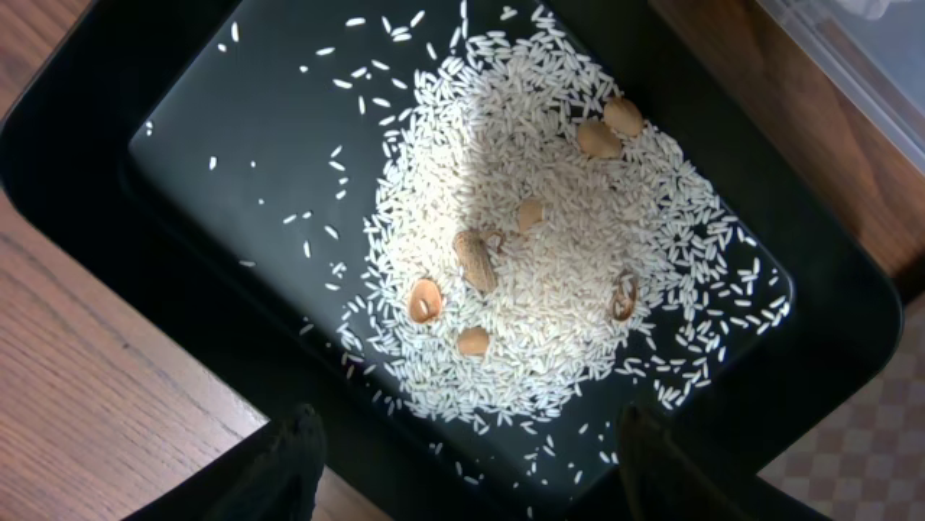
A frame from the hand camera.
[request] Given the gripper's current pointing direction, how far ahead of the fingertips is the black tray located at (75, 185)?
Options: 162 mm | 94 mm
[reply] 94 mm
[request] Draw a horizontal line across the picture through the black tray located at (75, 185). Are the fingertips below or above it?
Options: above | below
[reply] below
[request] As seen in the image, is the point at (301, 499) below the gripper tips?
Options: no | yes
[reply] yes
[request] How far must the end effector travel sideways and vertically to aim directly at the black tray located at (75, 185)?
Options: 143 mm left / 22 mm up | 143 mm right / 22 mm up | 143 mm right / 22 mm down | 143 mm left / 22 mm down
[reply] 143 mm left / 22 mm up
